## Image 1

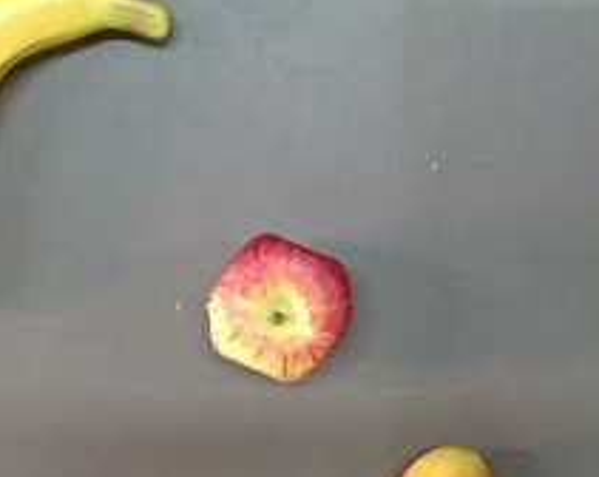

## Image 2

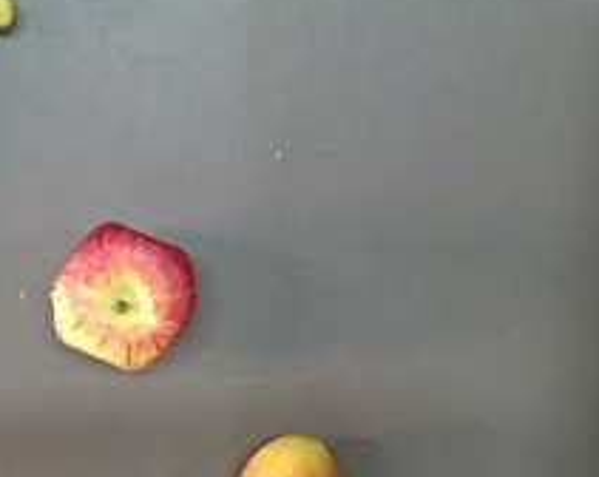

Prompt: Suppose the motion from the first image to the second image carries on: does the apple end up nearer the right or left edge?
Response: Left

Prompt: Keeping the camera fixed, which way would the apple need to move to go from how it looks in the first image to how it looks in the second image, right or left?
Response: Left

